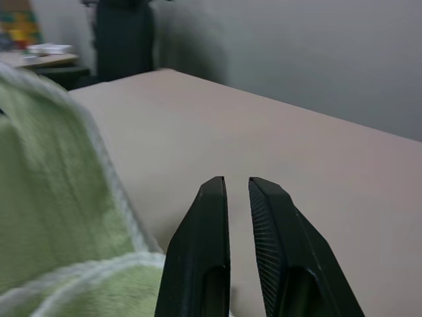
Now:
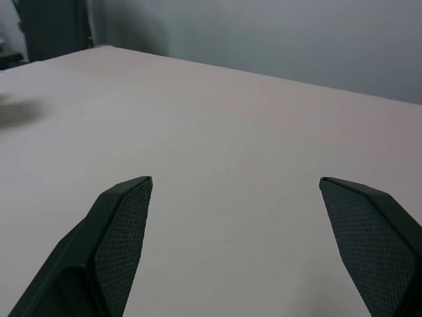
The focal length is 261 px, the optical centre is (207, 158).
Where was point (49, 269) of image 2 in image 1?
on the gripper
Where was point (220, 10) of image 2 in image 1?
[281, 43]
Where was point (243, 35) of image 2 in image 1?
[302, 69]
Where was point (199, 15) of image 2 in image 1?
[260, 46]
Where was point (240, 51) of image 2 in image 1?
[297, 84]
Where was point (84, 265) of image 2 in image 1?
on the gripper
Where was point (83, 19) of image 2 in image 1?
[150, 43]
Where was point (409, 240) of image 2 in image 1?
on the gripper
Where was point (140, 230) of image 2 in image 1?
on the gripper
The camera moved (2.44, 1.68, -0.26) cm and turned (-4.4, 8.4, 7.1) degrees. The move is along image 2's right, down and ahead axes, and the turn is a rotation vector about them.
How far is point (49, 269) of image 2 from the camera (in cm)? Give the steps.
Same point in image 1: it moves with the camera, so can't triangulate
Estimated depth ≈ 5.6 cm
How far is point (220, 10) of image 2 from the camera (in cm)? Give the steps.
Same point in image 1: (281, 43)
Lens distortion: small
Without the rotation = (281, 43) rotated by (4.4, -8.4, -7.1) degrees = (227, 16)
Disparity in x = 227 - 220 = 7 px, too small to triangulate
Estimated depth ≈ 80.3 cm
